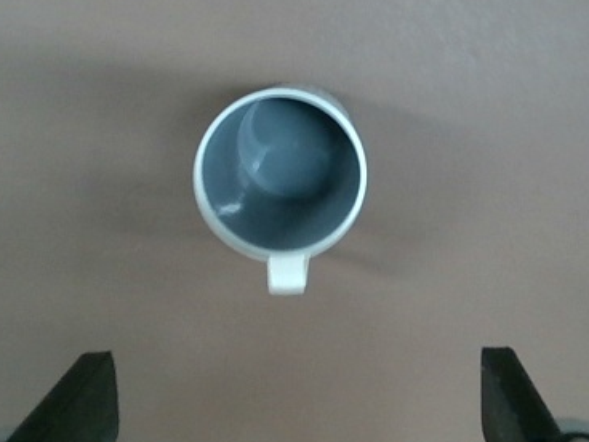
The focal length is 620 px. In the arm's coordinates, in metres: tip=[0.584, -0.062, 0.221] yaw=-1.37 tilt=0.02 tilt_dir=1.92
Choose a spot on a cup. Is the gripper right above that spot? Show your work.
Cup: pixel (282, 175)
Where the gripper would land: (324, 199)
Offset right in the image ≈ -0.025 m
Offset up in the image ≈ 0.010 m
Image right, in the arm's axes = (cos(yaw), sin(yaw)) = (cos(-1.37), sin(-1.37)) = (0.199, -0.980)
Image up, in the arm's axes = (-sin(yaw), cos(yaw)) = (0.980, 0.199)
Move = offset right * image right + offset up * image up = -0.025 * (0.199, -0.980) + 0.010 * (0.980, 0.199) = (0.005, 0.026) m
Target = tip + move = (0.584, -0.062) + (0.005, 0.026) = (0.589, -0.036) m
Length of the move = sqrt(0.005^2 + 0.026^2) = 0.026 m
Lined up (within 0.02 m)? 0.026 >= 0.02, so no
